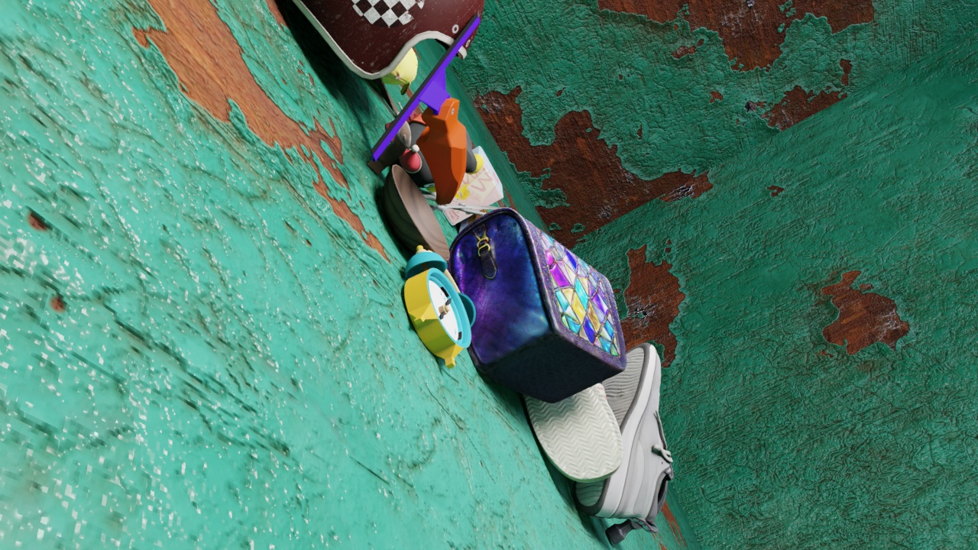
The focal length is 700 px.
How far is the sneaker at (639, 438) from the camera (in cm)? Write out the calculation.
Opposite edges: (651, 344), (604, 518)
Real size across the line of sight ≈ 25.1 cm
Apparent size = sqrt((651 - 604)^2 + (518 - 344)^2) = 180 px
Depth = focal length * real size / apparent size = 700 * 25.1 / 180 = 97.6 cm
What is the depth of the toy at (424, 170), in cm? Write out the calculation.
Opposite edges: (392, 144), (482, 164)
Real size across the line of sight ≈ 11.9 cm
Apparent size = sqrt((482 - 392)^2 + (164 - 144)^2) = 92 px
Depth = focal length * real size / apparent size = 700 * 11.9 / 92 = 90.5 cm
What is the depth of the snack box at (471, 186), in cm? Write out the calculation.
Opposite edges: (442, 211), (500, 181)
Real size across the line of sight ≈ 10.3 cm
Apparent size = sqrt((500 - 442)^2 + (211 - 181)^2) = 65 px
Depth = focal length * real size / apparent size = 700 * 10.3 / 65 = 110.9 cm
